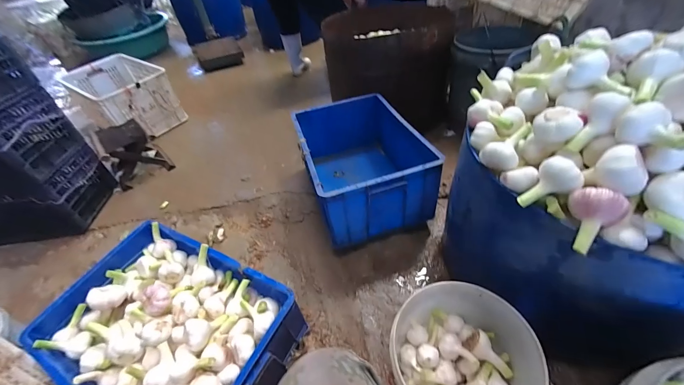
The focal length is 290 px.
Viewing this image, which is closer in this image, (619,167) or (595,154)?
(619,167)

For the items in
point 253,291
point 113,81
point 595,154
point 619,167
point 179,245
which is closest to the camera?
point 619,167

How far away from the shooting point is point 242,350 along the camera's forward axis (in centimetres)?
57.4

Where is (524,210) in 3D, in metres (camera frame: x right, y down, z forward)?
(0.296, 0.029, 0.472)

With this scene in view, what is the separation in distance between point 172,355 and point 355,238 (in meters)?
0.511

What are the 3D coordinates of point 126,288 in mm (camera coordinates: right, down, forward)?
(-520, 232, 706)

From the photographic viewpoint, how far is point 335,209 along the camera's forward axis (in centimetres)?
77.4

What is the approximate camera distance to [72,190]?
3.592 feet

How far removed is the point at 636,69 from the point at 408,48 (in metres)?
0.753

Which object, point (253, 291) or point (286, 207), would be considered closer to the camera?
point (253, 291)

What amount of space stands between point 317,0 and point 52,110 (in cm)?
139.1

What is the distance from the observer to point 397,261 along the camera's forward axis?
0.879 meters

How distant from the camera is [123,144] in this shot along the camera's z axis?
1.351 m

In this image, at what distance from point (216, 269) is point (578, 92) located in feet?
2.862

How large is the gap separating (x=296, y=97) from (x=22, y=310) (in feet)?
5.003

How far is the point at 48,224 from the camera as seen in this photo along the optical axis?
3.555 ft

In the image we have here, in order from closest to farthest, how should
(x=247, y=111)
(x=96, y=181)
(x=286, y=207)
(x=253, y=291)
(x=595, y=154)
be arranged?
(x=595, y=154)
(x=253, y=291)
(x=286, y=207)
(x=96, y=181)
(x=247, y=111)

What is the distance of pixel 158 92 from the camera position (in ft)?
5.120

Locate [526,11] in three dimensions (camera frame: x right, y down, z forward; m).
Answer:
(0.676, -0.665, 1.069)

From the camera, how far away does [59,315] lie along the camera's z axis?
2.305ft

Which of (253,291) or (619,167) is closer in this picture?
(619,167)

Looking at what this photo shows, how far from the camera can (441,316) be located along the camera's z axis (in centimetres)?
64.8

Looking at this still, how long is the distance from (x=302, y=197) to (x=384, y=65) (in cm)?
60.0
